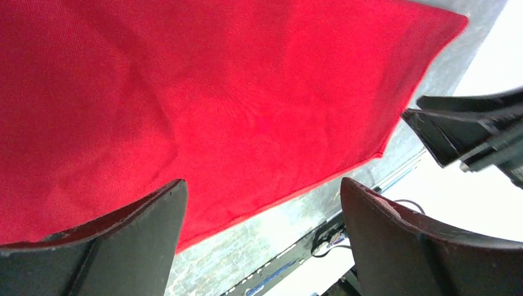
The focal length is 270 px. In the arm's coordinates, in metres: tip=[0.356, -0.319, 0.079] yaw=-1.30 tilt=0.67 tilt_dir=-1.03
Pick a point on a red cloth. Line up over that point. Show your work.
Red cloth: pixel (237, 95)
Spot straight below the gripper: (205, 127)
Gap right in the image ~ 0.027 m
Gap up in the image ~ 0.015 m
Image right, in the arm's axes = (cos(yaw), sin(yaw)) = (cos(-1.30), sin(-1.30)) = (0.267, -0.964)
Image up, in the arm's axes = (-sin(yaw), cos(yaw)) = (0.964, 0.267)
Move = gap right * image right + gap up * image up = 0.027 * (0.267, -0.964) + 0.015 * (0.964, 0.267) = (0.022, -0.022) m
Target = tip + move = (0.356, -0.319) + (0.022, -0.022) = (0.378, -0.341) m
Length of the move = sqrt(0.022**2 + (-0.022)**2) = 0.031 m
Lined up already (within 0.02 m)? 0.031 >= 0.02, so no
